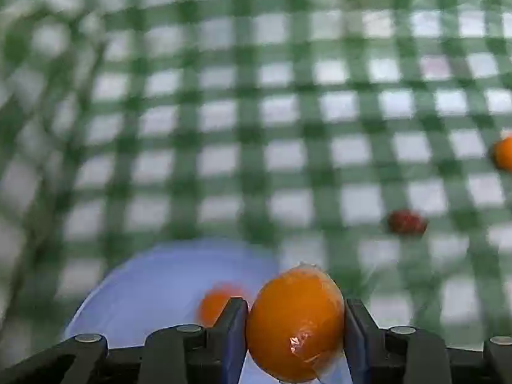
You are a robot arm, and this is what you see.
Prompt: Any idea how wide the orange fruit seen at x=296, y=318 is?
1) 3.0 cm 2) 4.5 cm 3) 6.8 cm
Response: 1

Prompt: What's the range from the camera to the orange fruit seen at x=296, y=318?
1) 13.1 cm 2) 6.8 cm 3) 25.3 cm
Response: 1

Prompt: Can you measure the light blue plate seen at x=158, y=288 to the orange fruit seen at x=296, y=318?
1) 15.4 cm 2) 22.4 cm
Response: 2

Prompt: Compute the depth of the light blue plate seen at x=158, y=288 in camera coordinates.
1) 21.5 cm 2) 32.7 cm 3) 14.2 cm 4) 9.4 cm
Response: 2

